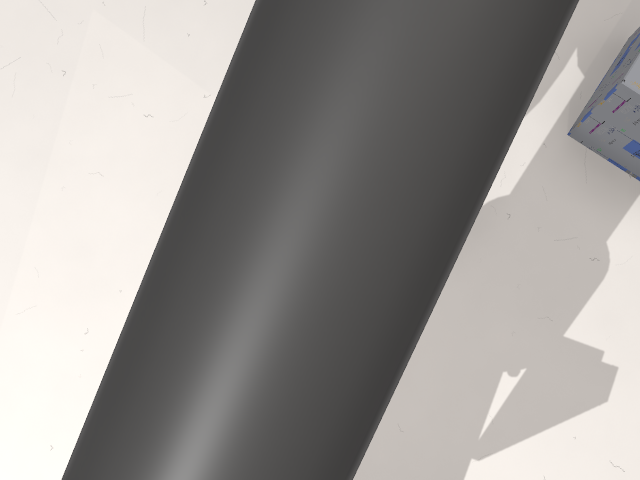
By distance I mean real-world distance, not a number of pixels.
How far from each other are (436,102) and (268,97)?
0.033 m

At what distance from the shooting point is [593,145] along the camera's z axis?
77.3 centimetres

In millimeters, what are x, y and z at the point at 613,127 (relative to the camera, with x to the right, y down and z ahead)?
(164, -63, 725)

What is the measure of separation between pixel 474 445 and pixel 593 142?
0.629ft

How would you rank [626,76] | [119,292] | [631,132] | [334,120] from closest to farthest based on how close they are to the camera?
[334,120]
[626,76]
[631,132]
[119,292]

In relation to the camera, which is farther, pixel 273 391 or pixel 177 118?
pixel 177 118

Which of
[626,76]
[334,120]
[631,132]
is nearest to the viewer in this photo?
[334,120]

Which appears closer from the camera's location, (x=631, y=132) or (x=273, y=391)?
(x=273, y=391)

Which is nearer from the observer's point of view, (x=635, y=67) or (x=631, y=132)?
(x=635, y=67)

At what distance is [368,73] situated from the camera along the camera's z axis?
0.247 metres

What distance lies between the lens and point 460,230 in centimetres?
26.9

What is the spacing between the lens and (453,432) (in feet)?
2.487

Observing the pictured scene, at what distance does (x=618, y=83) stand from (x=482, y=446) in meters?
0.227

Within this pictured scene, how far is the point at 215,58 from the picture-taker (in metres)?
0.783

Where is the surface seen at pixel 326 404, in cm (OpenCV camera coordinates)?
(0.1, 3.4, 26.8)

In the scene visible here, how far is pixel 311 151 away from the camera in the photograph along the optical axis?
25.1 centimetres

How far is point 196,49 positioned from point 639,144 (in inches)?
10.50

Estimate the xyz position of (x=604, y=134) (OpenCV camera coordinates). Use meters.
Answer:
(0.163, -0.060, 0.744)

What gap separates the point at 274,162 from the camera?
25.5 cm

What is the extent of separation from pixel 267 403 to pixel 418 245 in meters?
0.044

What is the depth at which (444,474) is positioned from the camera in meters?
0.755

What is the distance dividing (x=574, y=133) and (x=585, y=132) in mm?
14

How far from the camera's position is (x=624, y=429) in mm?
762
